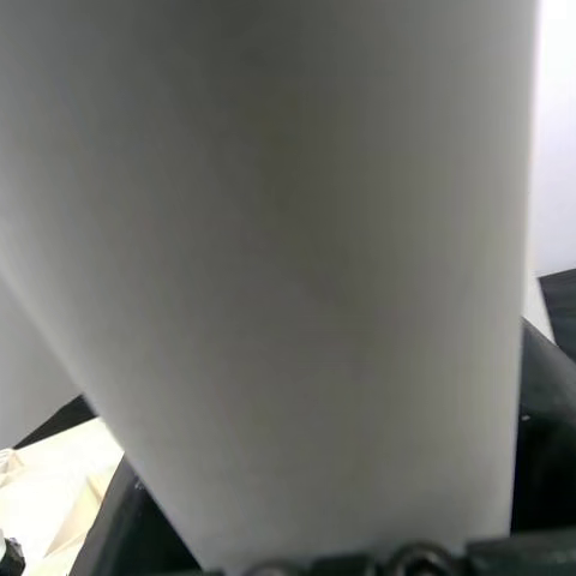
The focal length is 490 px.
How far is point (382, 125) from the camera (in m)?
0.045
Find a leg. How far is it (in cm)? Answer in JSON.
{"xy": [275, 265], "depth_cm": 4.8}
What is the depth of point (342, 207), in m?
0.047
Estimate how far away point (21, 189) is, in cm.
4.8
